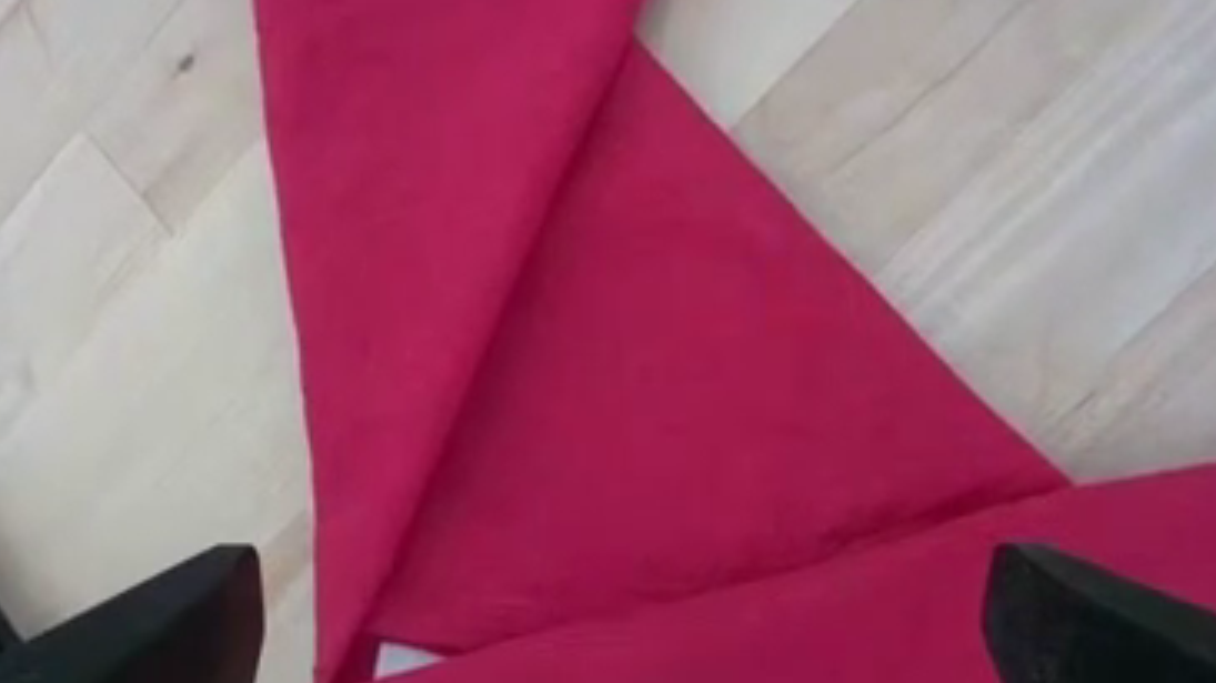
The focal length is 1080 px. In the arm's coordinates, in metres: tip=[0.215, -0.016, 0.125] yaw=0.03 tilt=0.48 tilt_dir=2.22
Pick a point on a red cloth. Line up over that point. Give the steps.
Red cloth: pixel (671, 484)
Where the gripper would land: (760, 522)
Error right in the image ≈ -0.020 m
Error up in the image ≈ 0.009 m
Image right, in the arm's axes = (cos(yaw), sin(yaw)) = (cos(0.03), sin(0.03)) = (1.000, 0.030)
Image up, in the arm's axes = (-sin(yaw), cos(yaw)) = (-0.030, 1.000)
Move = error right * image right + error up * image up = -0.020 * (1.000, 0.030) + 0.009 * (-0.030, 1.000) = (-0.020, 0.008) m
Target = tip + move = (0.215, -0.016) + (-0.020, 0.008) = (0.195, -0.008) m
Length of the move = sqrt((-0.020)^2 + 0.008^2) = 0.022 m
Lined up to begin with (within 0.02 m)? 0.022 >= 0.02, so no
